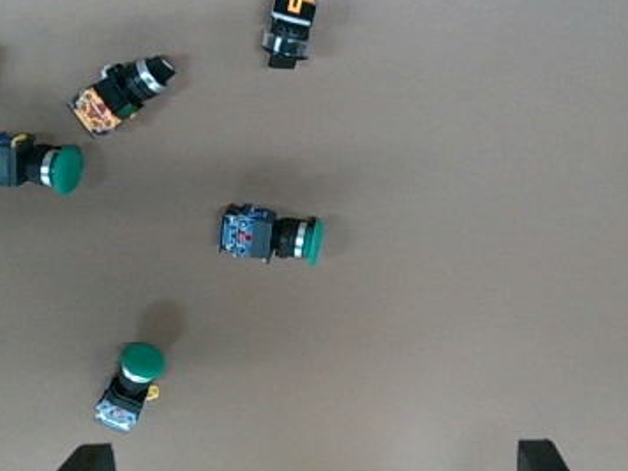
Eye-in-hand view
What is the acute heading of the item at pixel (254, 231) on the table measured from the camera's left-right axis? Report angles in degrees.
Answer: 6
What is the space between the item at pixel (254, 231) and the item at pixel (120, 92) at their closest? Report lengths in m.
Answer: 0.100
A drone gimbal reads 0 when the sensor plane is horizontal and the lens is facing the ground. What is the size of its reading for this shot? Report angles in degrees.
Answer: 24
